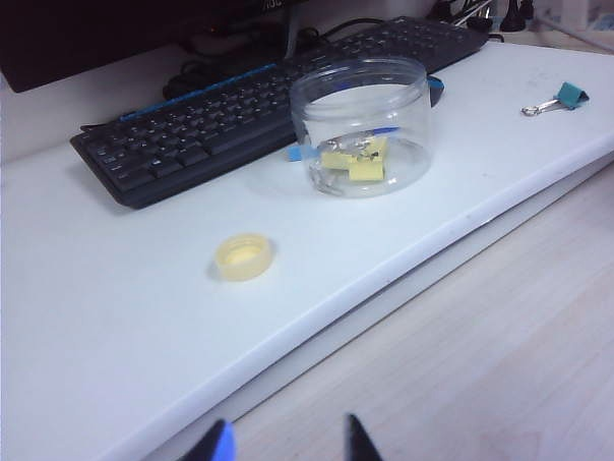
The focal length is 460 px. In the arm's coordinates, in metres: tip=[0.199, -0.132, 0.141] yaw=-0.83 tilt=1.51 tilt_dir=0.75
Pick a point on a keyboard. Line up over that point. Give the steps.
Keyboard: pixel (254, 113)
Where the gripper would land: below the picture
Error right in the picture ~ -0.075 m
Error up in the picture ~ 0.372 m
Picture right, in the arm's axes = (cos(yaw), sin(yaw)) = (cos(-0.83), sin(-0.83)) = (0.675, -0.738)
Picture up, in the arm's axes = (-sin(yaw), cos(yaw)) = (0.738, 0.675)
Move = error right * picture right + error up * picture up = -0.075 * (0.675, -0.738) + 0.372 * (0.738, 0.675) = (0.224, 0.306) m
Target = tip + move = (0.199, -0.132) + (0.224, 0.306) = (0.423, 0.174) m
Distance to move = sqrt(0.224**2 + 0.306**2) = 0.379 m
Lined up already (within 0.02 m)? 0.379 >= 0.02, so no
